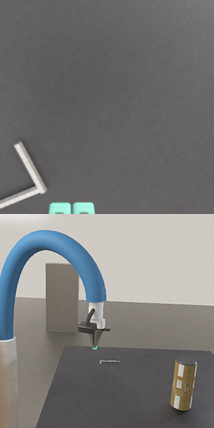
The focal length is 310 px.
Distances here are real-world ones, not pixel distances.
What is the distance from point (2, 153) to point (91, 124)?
0.04 meters

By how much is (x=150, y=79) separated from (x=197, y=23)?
30mm

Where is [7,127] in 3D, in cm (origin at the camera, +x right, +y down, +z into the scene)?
(-4.6, 0.9, 13.8)

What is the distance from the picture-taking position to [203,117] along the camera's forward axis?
0.479ft

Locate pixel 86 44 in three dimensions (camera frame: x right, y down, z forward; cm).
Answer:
(-0.9, -2.7, 13.1)

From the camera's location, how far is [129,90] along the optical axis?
0.14 m

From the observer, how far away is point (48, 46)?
0.13m

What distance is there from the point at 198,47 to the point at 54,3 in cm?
6.4

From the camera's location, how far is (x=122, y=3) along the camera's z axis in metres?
0.13

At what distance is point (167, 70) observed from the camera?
0.14m

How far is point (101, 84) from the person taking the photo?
0.14 m

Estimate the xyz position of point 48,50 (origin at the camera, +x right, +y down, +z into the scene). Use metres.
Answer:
(-0.025, -0.024, 0.131)

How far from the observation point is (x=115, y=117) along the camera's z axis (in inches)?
5.59

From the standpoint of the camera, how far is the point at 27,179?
0.15m

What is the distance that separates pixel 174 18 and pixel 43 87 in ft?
0.21

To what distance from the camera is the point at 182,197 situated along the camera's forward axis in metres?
0.16

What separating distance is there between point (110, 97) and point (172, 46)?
0.03 meters
